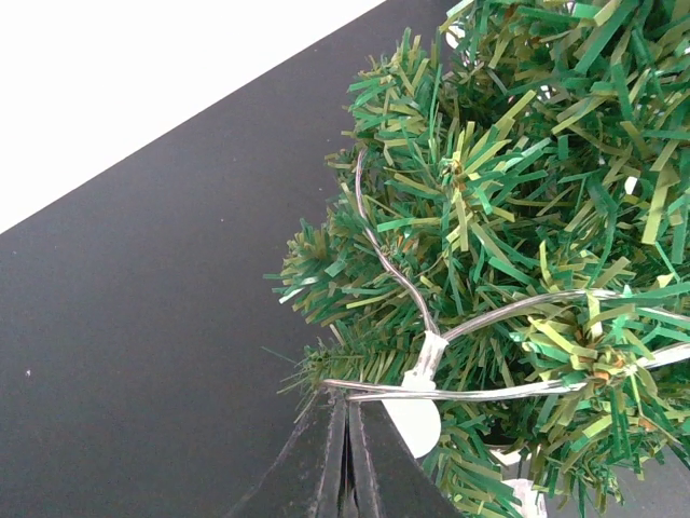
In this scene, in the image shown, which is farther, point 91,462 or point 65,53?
point 65,53

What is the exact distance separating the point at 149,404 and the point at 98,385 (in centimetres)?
5.0

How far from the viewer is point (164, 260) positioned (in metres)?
0.411

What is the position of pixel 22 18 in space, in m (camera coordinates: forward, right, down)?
(0.376, -0.291, -0.218)

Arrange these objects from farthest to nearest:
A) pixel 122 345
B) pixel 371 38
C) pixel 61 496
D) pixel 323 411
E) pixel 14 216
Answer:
pixel 371 38 → pixel 14 216 → pixel 122 345 → pixel 61 496 → pixel 323 411

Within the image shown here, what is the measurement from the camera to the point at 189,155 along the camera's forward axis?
503mm

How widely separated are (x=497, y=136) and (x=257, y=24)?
1.795ft

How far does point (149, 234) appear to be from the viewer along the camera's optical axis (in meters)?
0.432

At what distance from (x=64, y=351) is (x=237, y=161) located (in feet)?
0.854

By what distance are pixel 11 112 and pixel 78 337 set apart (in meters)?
0.231

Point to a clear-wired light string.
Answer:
(485, 395)

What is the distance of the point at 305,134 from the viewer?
510 millimetres

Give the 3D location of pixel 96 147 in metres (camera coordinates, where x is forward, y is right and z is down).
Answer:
(0.480, -0.286, -0.131)

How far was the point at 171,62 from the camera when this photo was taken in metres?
0.494

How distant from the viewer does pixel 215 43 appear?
1.712 feet

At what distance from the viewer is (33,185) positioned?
0.451m

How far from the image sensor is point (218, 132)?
52.6cm

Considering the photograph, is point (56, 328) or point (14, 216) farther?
point (14, 216)

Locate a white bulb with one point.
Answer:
(415, 416)
